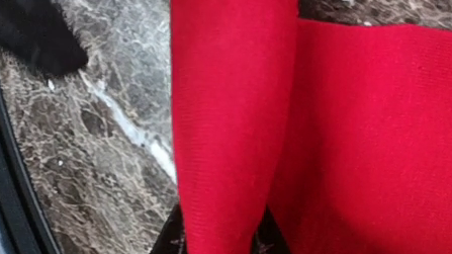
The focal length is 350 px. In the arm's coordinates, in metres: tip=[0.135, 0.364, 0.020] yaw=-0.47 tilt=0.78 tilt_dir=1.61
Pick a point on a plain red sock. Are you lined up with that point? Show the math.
Plain red sock: at (390, 144)
Going straight down, the gripper lands at: (243, 201)
Offset right in the picture ~ 0.039 m
Offset up in the picture ~ 0.018 m
Picture right, in the arm's axes = (cos(yaw), sin(yaw)) = (cos(-0.47), sin(-0.47)) = (0.892, -0.453)
Picture up, in the arm's axes = (-sin(yaw), cos(yaw)) = (0.453, 0.892)
Move = offset right * picture right + offset up * picture up = 0.039 * (0.892, -0.453) + 0.018 * (0.453, 0.892) = (0.043, -0.002) m
New position = tip + move = (0.135, 0.364) + (0.043, -0.002) = (0.178, 0.362) m
Distance to move = sqrt(0.043**2 + (-0.002)**2) = 0.043 m
Lined up (within 0.02 m)? 0.043 >= 0.02, so no
